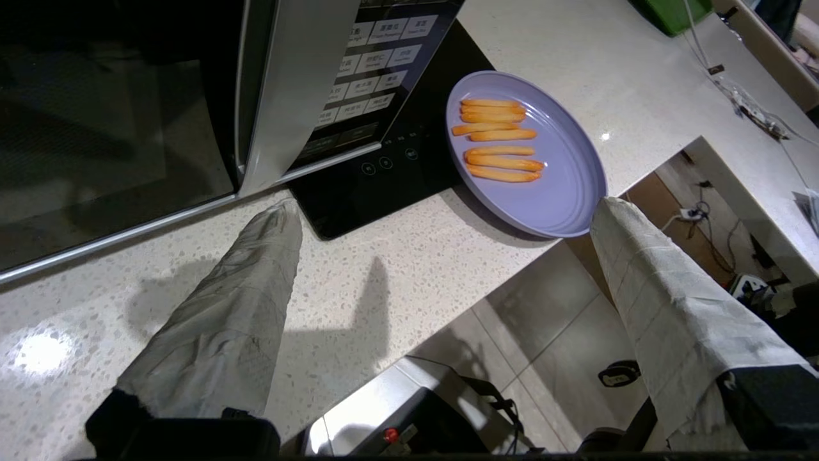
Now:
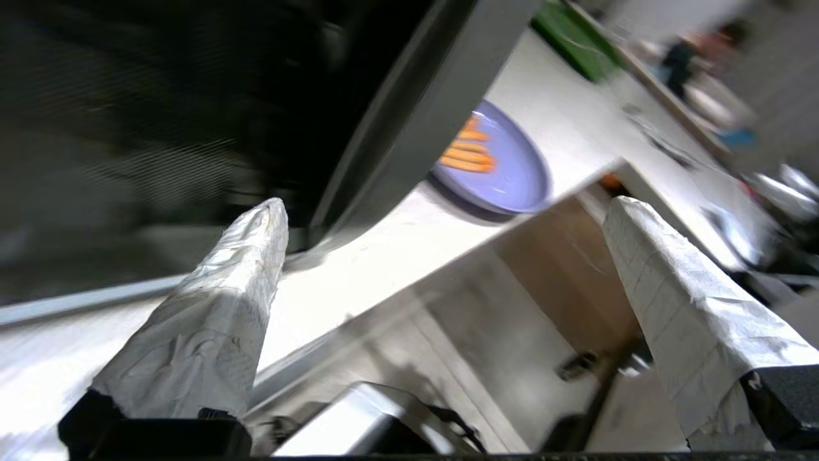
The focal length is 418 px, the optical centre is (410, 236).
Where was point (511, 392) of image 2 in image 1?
[550, 355]
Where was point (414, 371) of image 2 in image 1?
[453, 335]
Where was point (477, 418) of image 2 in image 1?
[513, 383]
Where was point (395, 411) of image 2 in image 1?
[431, 384]
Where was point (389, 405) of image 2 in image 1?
[426, 379]
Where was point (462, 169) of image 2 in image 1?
[503, 180]
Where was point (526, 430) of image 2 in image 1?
[563, 396]
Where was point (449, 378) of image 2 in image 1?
[488, 341]
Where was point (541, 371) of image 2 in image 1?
[584, 337]
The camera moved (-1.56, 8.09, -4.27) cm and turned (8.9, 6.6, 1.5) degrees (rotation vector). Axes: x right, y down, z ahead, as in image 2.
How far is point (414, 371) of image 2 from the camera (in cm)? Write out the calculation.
In image 1: (453, 335)
Lens distortion: small
Without the rotation = (453, 335) rotated by (-8.9, -6.6, -1.5) degrees = (409, 405)
Parallax in y = 405 - 371 = 34 px
Pixels from centre = 405 - 236 = 169 px
Depth = (focal length × move down - pixels from centre × move ahead) / parallax = (418 × 8.09 - 169 × (-4.27)) / 34 = (3381.62 - (-721.63)) / 34 = 4103.25 / 34 = 120.7 cm
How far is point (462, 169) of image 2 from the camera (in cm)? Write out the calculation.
In image 1: (503, 180)
Lens distortion: small
Without the rotation = (503, 180) rotated by (-8.9, -6.6, -1.5) degrees = (452, 244)
Parallax in y = 244 - 169 = 75 px
Pixels from centre = 244 - 236 = 8 px
Depth = (focal length × move down - pixels from centre × move ahead) / parallax = (418 × 8.09 - 8 × (-4.27)) / 75 = (3381.62 - (-34.16)) / 75 = 3415.78 / 75 = 45.5 cm
